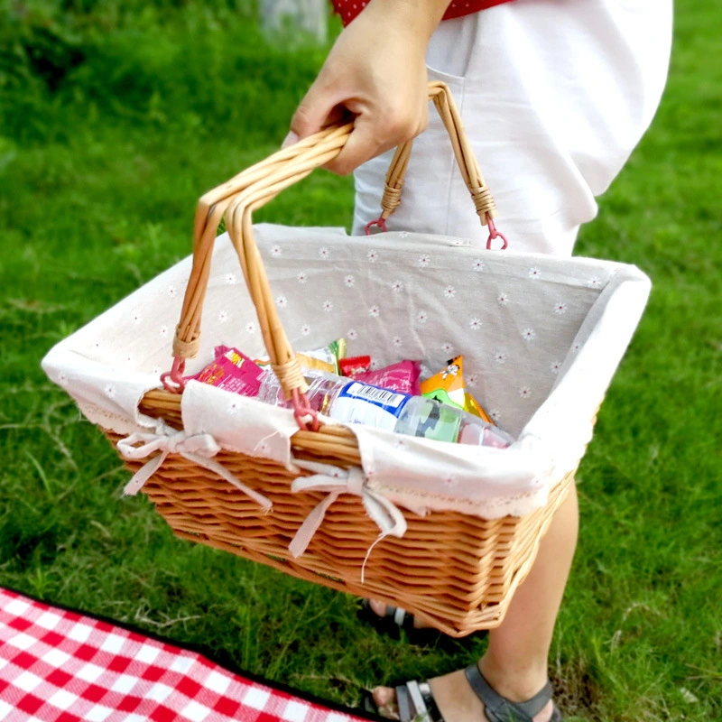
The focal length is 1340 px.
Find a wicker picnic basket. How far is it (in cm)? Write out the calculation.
Position in the image: (228, 521)
Edges: (233, 178), (449, 634)
Size in pixels = √((449 - 233)² + (634 - 178)²) = 505 px
True size ≈ 36.7 cm
Distance from the camera = focal length · true size / size in pixels = 1340 · 36.7 / 505 = 97.4 cm
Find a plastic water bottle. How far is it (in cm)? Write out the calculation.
Position in the image: (388, 411)
Edges: (262, 382), (513, 439)
Size in pixels = √((513 - 262)² + (439 - 382)²) = 257 px
True size ≈ 20.7 cm
Distance from the camera = focal length · true size / size in pixels = 1340 · 20.7 / 257 = 107.9 cm
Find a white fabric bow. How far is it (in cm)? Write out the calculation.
Position in the image: (182, 448)
Edges: (117, 444), (269, 500)
Size in pixels = √((269 - 117)² + (500 - 444)²) = 162 px
True size ≈ 11.8 cm
Distance from the camera = focal length · true size / size in pixels = 1340 · 11.8 / 162 = 97.6 cm
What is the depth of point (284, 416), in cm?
92.1
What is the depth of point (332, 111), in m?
1.01
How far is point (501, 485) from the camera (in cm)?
88.0
